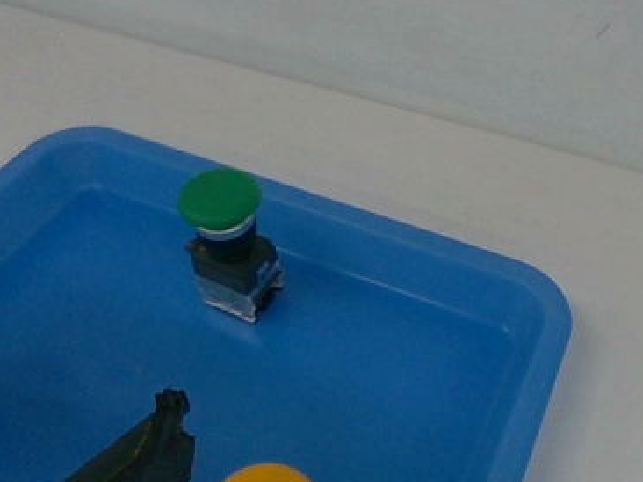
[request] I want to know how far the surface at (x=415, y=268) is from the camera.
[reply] About 37.2cm
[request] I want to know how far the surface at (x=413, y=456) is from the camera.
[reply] About 31.6cm
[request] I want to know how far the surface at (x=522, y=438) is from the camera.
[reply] About 28.6cm
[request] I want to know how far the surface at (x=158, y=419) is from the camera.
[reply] About 9.4cm
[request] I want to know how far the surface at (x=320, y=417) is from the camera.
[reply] About 33.3cm
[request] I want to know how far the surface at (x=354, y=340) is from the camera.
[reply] About 36.3cm
